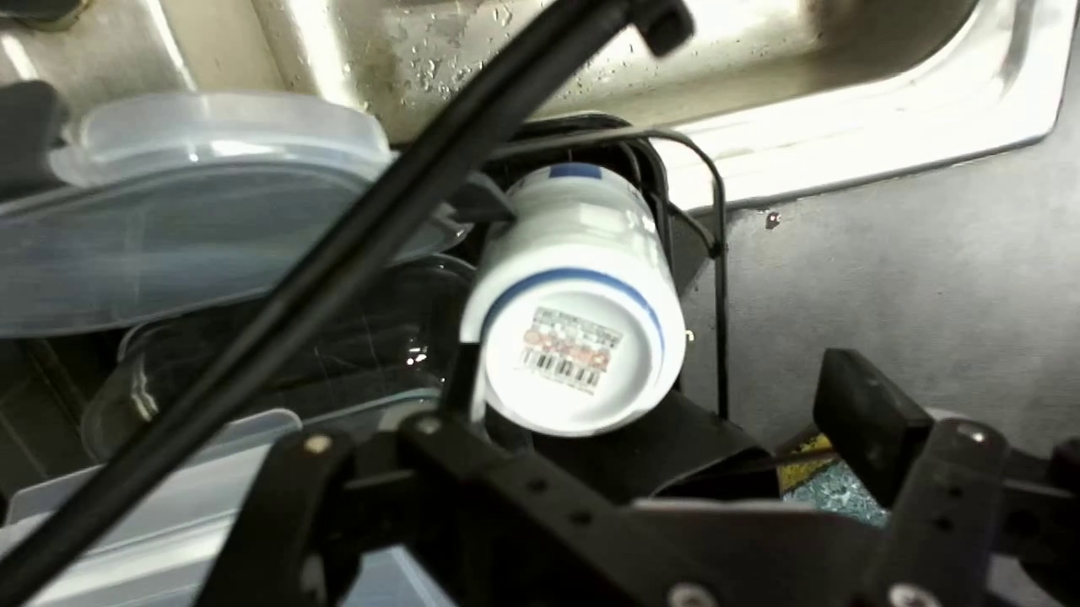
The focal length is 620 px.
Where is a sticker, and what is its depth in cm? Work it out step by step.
Pixel: (568, 346)
Edges: (523, 334), (608, 364)
Size in the image = sqrt((608 - 523)^2 + (364 - 334)^2) = 90 px
True size ≈ 2.8 cm
Depth = focal length * true size / size in the image = 620 * 2.8 / 90 = 19.3 cm
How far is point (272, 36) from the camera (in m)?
0.392
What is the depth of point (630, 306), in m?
0.179
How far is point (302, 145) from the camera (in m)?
0.134
